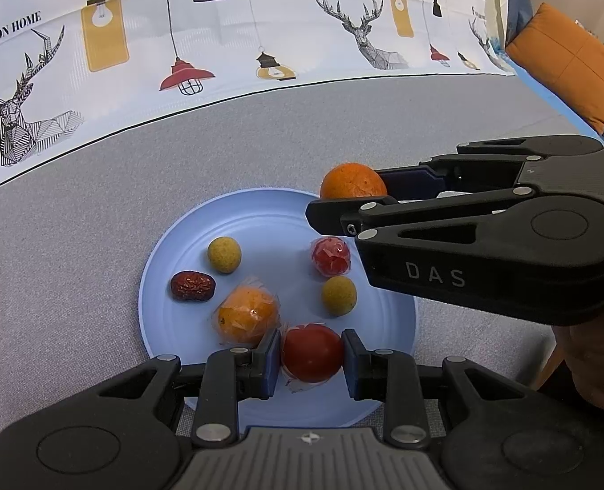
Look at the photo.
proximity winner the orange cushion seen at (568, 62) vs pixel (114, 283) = pixel (114, 283)
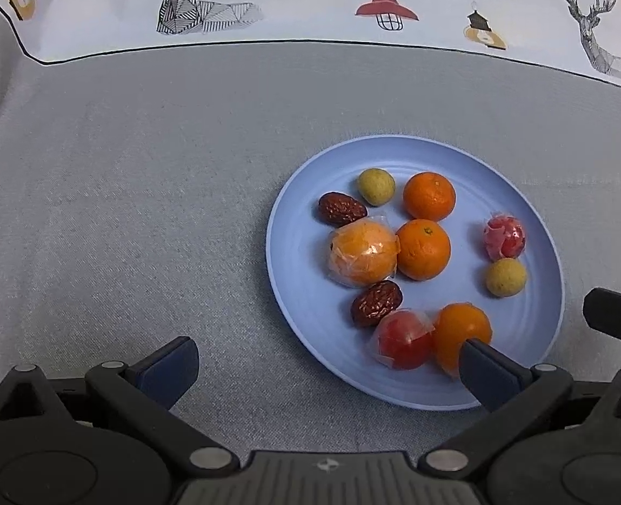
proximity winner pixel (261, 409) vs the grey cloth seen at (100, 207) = pixel (261, 409)
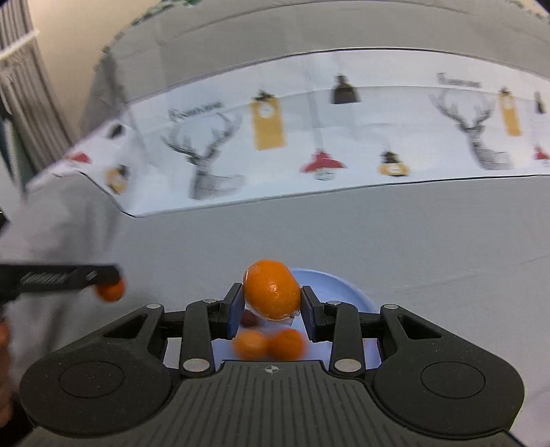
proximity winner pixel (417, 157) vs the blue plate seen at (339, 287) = blue plate seen at (339, 287)
